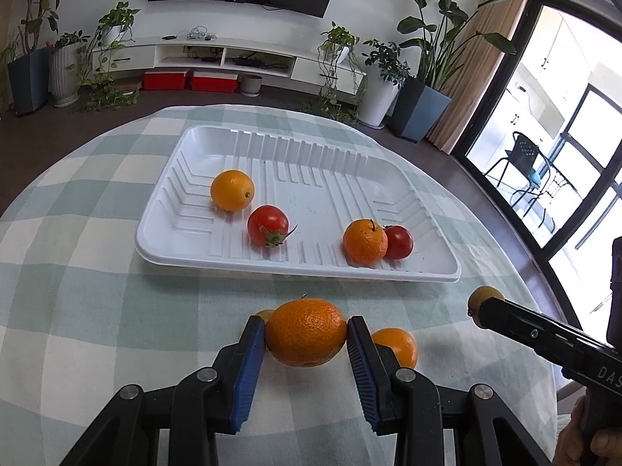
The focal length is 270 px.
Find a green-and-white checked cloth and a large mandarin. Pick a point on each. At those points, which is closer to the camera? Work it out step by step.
Green-and-white checked cloth: pixel (76, 291), depth ≈ 14.9 cm
Large mandarin: pixel (306, 338), depth ≈ 10.9 cm
Compare the depths: 10.9 < 14.9
Closer: large mandarin
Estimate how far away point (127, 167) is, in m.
0.251
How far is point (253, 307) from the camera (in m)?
0.195
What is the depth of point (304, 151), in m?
0.338
